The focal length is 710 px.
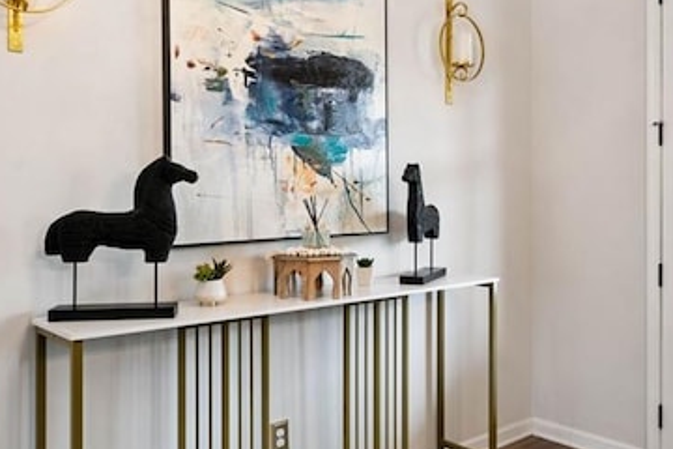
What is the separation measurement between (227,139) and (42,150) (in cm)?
58

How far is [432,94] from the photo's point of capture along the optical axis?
10.3 ft

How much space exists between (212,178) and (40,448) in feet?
3.10

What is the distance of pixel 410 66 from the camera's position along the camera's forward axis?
304cm

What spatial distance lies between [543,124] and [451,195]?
2.28 feet

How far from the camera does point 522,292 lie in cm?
356

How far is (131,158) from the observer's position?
229cm

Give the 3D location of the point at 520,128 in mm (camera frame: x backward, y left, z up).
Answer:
(-3510, -933, 488)

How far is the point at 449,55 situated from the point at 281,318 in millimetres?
1418

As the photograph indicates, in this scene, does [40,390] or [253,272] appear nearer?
[40,390]

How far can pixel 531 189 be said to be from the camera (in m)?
3.57

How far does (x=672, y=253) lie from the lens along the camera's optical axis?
3000mm

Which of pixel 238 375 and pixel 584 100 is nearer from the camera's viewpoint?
pixel 238 375

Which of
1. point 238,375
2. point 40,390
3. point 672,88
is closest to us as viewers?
point 40,390

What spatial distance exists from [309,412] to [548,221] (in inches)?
61.9

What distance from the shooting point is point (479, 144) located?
333cm

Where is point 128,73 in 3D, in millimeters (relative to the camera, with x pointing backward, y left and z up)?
(-2273, 649, 474)

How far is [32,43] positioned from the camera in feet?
6.91

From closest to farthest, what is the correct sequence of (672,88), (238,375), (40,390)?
(40,390) < (238,375) < (672,88)

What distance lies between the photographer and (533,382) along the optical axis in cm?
360

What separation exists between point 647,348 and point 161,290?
83.5 inches

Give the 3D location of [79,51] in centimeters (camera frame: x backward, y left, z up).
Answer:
(-218, 77, 52)

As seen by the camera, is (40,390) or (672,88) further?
(672,88)
